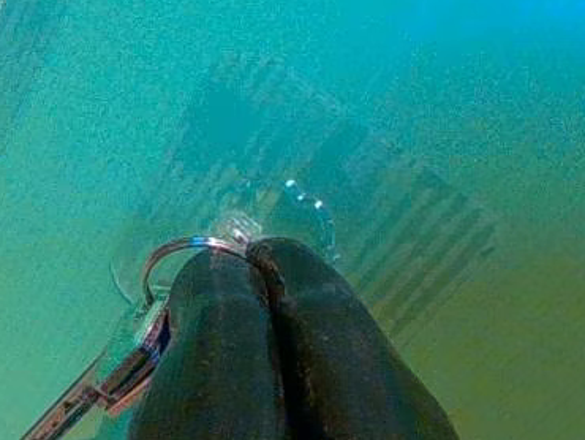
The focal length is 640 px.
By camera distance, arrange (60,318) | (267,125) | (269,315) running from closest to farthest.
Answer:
(269,315) < (267,125) < (60,318)

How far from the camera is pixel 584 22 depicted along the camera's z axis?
92 mm

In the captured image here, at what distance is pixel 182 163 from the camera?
11.7cm

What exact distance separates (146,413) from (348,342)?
0.084 ft

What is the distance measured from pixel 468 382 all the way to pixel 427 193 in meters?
0.030

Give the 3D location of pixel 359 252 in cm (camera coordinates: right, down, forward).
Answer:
(1.1, 0.5, 10.7)

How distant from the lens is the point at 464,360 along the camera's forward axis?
4.10 inches

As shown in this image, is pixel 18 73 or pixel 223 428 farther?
pixel 18 73

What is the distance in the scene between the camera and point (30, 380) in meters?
0.141

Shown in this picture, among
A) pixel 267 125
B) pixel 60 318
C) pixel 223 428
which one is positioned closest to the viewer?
pixel 223 428

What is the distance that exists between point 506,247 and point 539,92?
2.3cm

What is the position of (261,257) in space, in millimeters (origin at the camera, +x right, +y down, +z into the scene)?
(-5, 6, 104)

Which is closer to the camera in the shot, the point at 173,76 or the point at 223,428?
the point at 223,428

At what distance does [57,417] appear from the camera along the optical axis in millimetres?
139

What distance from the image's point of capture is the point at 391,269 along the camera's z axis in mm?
106

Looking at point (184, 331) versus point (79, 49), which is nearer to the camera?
point (184, 331)

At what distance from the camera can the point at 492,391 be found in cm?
10.3

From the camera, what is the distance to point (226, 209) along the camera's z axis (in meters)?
0.115

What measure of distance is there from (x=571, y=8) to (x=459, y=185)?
0.091 ft

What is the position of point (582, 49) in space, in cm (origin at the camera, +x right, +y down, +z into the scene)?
(3.9, -2.3, 9.2)

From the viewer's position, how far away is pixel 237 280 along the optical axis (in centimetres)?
9.4

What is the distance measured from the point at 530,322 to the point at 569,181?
0.021 m
